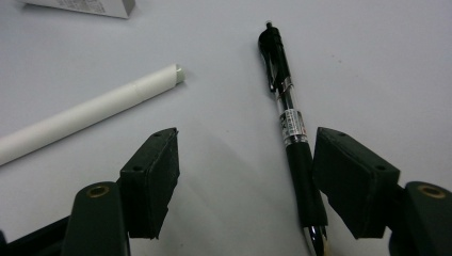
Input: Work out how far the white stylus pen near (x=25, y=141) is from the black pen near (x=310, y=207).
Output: 14.1 cm
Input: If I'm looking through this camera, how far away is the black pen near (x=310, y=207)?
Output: 10.1 cm
